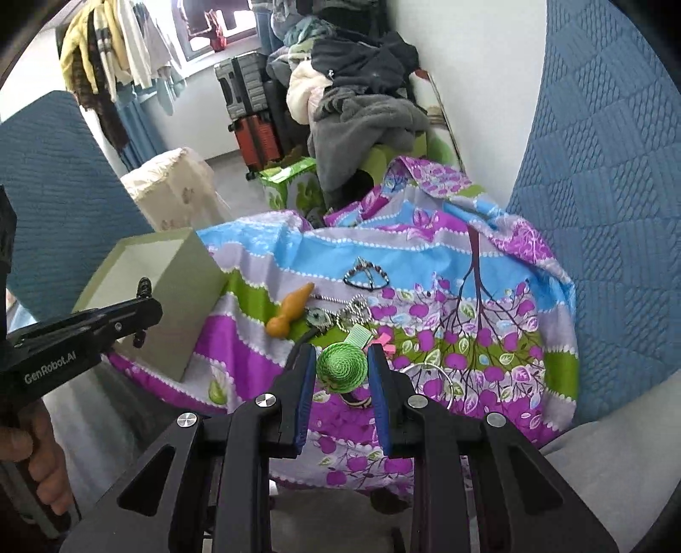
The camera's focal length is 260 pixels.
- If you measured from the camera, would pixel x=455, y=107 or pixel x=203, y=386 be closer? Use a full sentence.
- In this photo, of pixel x=455, y=107 and pixel x=203, y=386, the one closer to the camera is pixel x=203, y=386.
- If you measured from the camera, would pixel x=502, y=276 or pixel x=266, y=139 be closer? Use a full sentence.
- In this photo, of pixel x=502, y=276 and pixel x=266, y=139, the one closer to the camera is pixel x=502, y=276.
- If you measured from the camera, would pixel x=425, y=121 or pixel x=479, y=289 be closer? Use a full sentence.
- In this photo, of pixel x=425, y=121 and pixel x=479, y=289, the one closer to the camera is pixel x=479, y=289.
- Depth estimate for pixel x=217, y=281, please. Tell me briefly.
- The range from the camera to pixel x=217, y=281 is 13.9 inches.
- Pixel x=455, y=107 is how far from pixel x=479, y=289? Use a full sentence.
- The segment joining pixel x=479, y=289 and pixel x=455, y=107 has a length of 24.3 inches.
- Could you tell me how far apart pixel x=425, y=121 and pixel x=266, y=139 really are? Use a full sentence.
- Taking depth into account, pixel x=425, y=121 and pixel x=266, y=139 are 45.4 inches apart.
